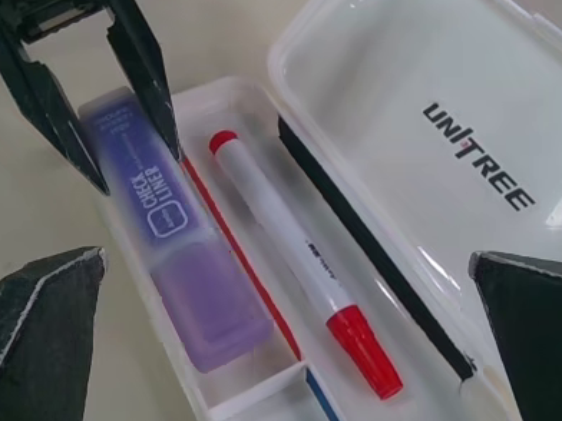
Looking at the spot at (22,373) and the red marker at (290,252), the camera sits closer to the spot at (22,373).
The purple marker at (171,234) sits twenty centimetres from the camera.
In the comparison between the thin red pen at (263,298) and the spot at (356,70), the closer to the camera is the thin red pen at (263,298).
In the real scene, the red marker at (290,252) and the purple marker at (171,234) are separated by five centimetres, point to point.
